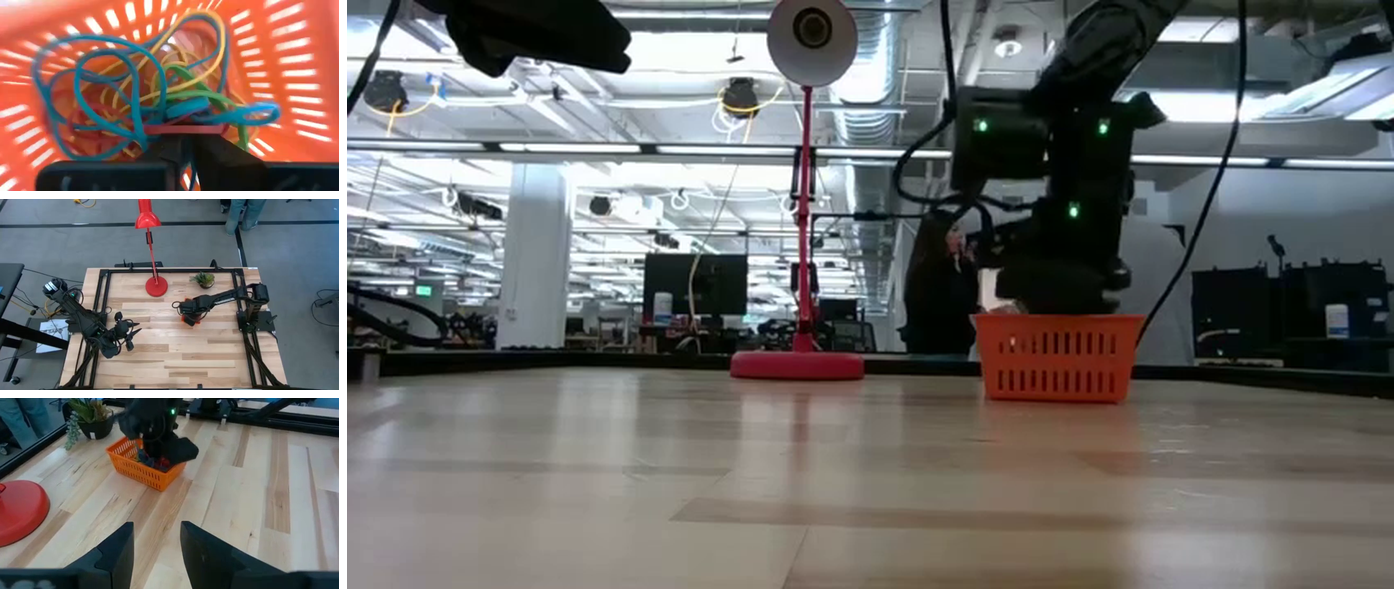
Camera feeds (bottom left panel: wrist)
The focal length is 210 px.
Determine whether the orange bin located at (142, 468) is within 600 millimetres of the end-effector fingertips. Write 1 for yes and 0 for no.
1
